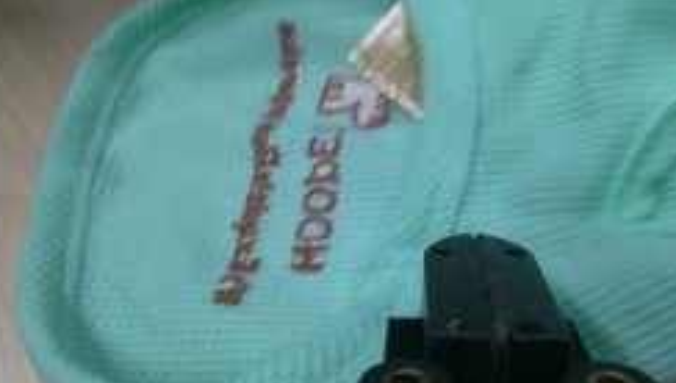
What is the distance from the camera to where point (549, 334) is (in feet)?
0.23

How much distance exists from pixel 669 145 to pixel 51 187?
0.16 meters

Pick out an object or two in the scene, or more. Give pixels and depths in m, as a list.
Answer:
- garment (599, 84): 0.124 m

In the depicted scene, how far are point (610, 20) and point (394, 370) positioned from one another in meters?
0.11

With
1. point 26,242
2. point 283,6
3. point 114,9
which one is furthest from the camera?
point 114,9

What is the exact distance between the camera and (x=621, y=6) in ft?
0.45

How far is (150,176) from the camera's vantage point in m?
0.18

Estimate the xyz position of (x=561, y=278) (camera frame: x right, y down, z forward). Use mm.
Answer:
(38, 15, 97)

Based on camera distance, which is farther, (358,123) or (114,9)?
(114,9)

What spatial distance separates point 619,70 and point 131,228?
0.421 feet

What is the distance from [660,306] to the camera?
0.09 meters

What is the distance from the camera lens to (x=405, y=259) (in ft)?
0.40

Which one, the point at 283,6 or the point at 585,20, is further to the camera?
the point at 283,6

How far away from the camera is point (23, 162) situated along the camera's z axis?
0.648 feet

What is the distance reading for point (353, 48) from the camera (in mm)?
182

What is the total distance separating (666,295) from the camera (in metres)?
0.09

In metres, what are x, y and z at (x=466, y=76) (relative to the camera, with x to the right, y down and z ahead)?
(0.029, -0.026, 0.135)

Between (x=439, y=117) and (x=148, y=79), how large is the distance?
0.11 meters
